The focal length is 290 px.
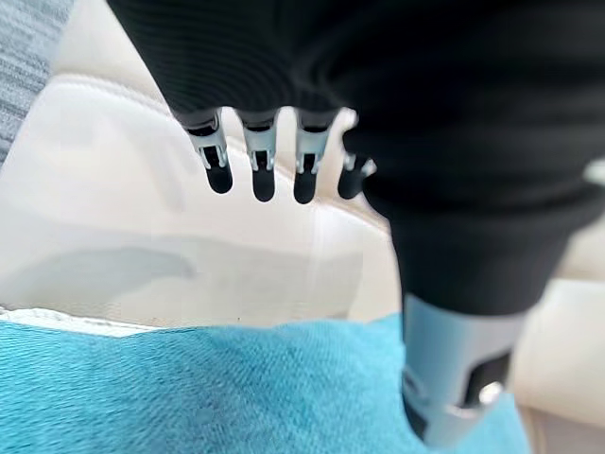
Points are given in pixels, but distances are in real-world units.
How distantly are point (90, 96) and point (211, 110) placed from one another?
194 millimetres

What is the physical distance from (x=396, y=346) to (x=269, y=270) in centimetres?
15.2

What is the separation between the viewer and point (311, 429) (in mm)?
124

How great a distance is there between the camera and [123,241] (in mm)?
229

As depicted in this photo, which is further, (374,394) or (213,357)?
(374,394)

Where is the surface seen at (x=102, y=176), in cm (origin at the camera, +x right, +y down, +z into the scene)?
(-15.3, -5.1, 22.4)

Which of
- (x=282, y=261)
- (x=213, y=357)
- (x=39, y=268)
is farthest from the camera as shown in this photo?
(x=282, y=261)

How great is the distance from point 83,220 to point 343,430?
22.2cm

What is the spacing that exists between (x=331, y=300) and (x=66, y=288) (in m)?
0.249

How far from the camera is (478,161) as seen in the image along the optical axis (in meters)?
0.041

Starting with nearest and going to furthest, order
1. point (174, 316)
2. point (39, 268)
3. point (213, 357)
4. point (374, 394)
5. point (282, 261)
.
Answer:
point (213, 357) → point (374, 394) → point (39, 268) → point (174, 316) → point (282, 261)

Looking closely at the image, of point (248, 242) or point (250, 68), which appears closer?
point (250, 68)

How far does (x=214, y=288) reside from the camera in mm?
270

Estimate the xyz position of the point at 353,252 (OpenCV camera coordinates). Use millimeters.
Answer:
(57, 9, 377)

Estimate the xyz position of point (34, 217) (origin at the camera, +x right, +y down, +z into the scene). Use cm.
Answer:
(-19.1, -1.9, 20.9)

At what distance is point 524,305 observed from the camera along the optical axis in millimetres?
49

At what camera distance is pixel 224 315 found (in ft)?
0.911

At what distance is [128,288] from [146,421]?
16.3cm

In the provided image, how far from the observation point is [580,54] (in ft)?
0.120

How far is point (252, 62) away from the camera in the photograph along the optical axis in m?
0.067

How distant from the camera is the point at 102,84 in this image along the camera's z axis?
0.228m

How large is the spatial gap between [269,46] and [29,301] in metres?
0.244

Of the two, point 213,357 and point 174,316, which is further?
point 174,316
